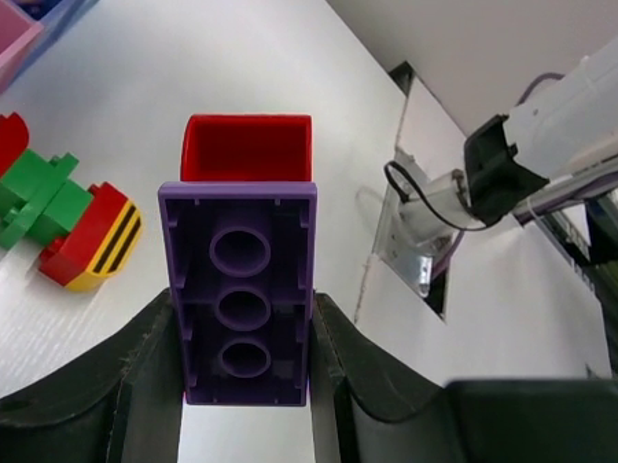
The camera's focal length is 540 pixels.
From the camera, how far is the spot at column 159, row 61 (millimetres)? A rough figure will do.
approximately 467 mm
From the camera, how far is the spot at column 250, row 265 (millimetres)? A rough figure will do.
approximately 119 mm
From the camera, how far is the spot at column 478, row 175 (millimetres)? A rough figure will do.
approximately 571 mm
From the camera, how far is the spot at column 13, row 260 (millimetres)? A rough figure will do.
approximately 309 mm
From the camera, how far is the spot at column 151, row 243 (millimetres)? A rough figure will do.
approximately 386 mm
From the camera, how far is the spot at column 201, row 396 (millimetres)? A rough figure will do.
approximately 140 mm
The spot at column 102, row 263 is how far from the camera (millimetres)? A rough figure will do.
approximately 318 mm
